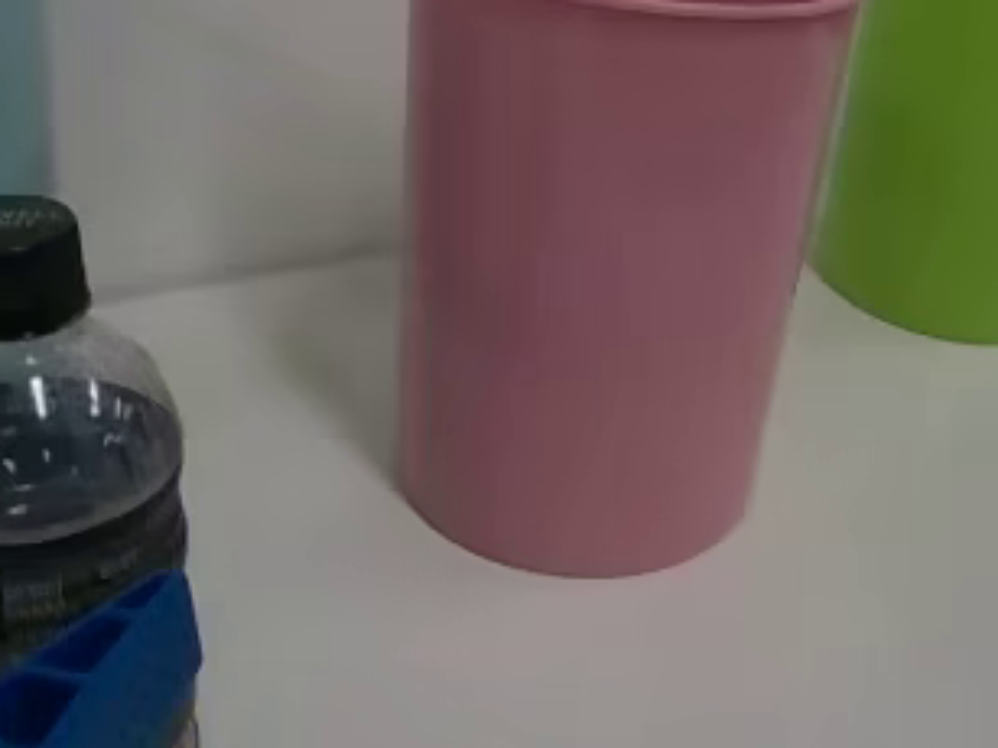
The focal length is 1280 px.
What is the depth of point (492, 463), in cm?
45.3
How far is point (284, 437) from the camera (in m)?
0.528
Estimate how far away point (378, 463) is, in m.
0.522
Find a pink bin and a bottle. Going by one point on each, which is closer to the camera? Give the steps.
Pink bin: at (612, 232), depth ≈ 40.6 cm
Bottle: at (43, 492), depth ≈ 28.7 cm
Comparison: 28.7 < 40.6
Answer: bottle
